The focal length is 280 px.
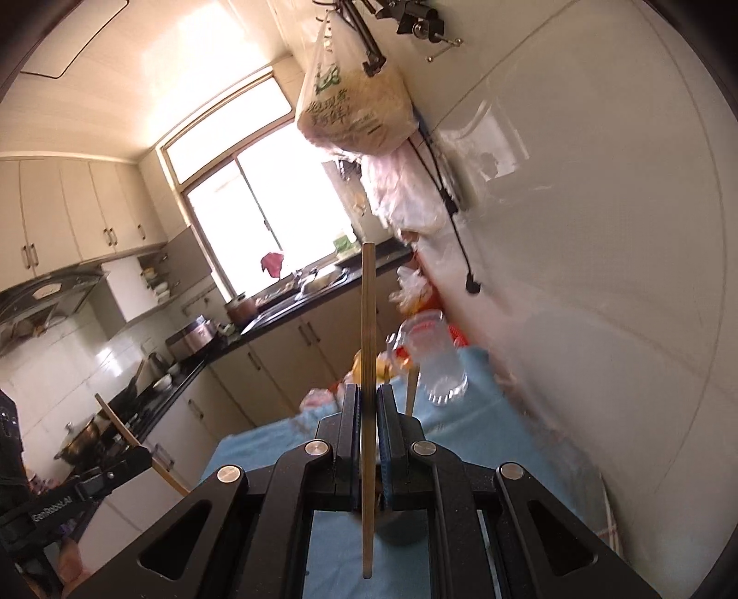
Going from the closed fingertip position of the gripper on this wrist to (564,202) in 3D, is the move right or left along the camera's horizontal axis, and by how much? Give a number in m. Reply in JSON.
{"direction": "right", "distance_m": 0.215}

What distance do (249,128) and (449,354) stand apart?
2.246m

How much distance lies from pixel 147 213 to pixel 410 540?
2521 millimetres

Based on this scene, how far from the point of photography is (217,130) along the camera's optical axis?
5.560 feet

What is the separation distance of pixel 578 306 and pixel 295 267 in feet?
6.504

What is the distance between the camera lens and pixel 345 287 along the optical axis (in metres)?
1.501

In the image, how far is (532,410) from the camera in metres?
0.601

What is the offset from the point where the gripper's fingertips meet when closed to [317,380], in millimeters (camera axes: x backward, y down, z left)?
(-1540, 335, 280)

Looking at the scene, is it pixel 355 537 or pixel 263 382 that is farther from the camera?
pixel 263 382

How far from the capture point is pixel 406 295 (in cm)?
127.9

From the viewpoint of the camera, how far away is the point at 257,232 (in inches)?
78.49

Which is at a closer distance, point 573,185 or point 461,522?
point 461,522

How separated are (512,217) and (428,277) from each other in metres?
0.973

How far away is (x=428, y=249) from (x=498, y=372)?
1.744ft

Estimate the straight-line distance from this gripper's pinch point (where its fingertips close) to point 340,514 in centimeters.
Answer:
34.0

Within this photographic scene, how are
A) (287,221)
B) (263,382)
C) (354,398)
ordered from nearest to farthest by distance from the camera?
(354,398)
(263,382)
(287,221)

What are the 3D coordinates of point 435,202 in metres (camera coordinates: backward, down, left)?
(-0.587, -0.262, -0.160)

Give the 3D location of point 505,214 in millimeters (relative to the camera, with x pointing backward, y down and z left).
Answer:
(-379, -161, -219)

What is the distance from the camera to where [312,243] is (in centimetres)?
201.4

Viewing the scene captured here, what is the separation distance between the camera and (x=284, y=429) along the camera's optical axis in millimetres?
629

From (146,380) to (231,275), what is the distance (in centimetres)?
106.7

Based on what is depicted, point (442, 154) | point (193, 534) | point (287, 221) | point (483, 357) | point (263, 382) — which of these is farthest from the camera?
point (287, 221)

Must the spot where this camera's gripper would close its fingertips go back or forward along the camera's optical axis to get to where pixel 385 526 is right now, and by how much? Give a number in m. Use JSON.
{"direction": "forward", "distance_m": 0.112}

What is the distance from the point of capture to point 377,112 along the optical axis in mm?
402

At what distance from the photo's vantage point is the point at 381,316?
1547 mm

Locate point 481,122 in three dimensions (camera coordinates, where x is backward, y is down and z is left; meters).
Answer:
(-0.289, -0.263, -0.158)

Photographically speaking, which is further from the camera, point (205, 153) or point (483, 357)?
point (205, 153)
